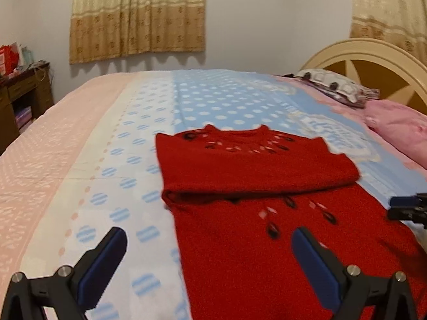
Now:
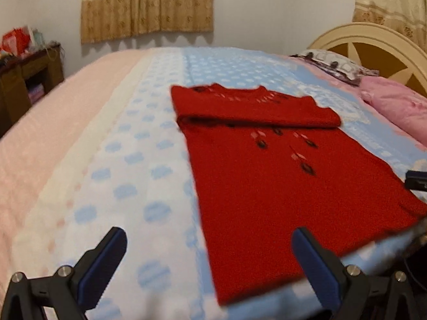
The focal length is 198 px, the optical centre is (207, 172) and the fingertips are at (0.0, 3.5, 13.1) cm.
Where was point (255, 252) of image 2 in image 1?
out of view
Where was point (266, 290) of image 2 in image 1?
out of view
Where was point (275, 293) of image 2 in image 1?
out of view
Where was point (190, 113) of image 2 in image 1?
[180, 186]
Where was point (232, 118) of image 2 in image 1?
[234, 190]
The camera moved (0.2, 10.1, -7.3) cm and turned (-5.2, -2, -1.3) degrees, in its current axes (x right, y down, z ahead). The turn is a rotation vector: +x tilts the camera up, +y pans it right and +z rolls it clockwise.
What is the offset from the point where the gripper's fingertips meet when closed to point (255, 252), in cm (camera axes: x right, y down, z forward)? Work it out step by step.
Match in image 1: out of view, so can't triangulate
Depth by eye ~ 17.1 cm
Right of the camera ~ 4.5 cm
Down from the camera ~ 7.5 cm
Offset = (right, down, depth) - fingertips = (4.5, 7.5, 17.1) - (0.0, 3.5, 13.1) = (4.5, 4.0, 4.0) cm
Would the fingertips close on that exact spot? no
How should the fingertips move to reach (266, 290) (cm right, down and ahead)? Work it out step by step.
Match in image 1: out of view, so can't triangulate
Depth by eye ~ 14.3 cm
Right of the camera ~ 5.1 cm
Down from the camera ~ 10.1 cm
Offset = (right, down, depth) - fingertips = (5.1, 10.1, 14.3) - (0.0, 3.5, 13.1) = (5.1, 6.6, 1.2) cm
Would the fingertips close on that exact spot? no
